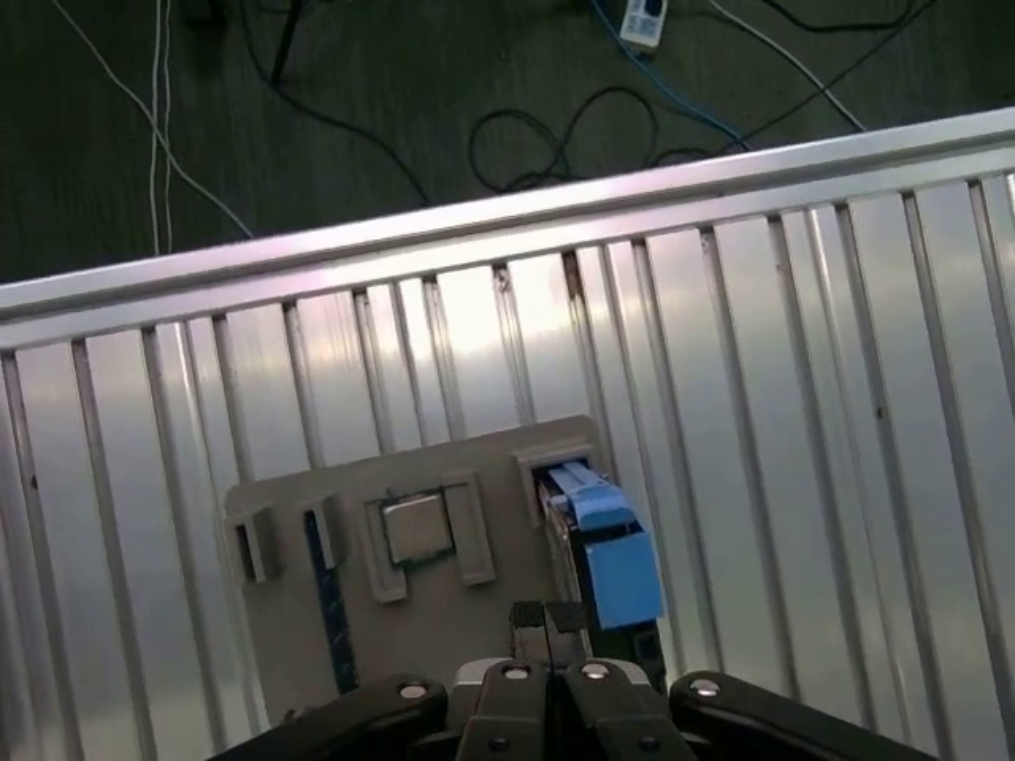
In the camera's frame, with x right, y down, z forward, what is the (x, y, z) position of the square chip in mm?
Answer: (-47, 73, 331)
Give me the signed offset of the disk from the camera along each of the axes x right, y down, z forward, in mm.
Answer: (32, 52, 192)
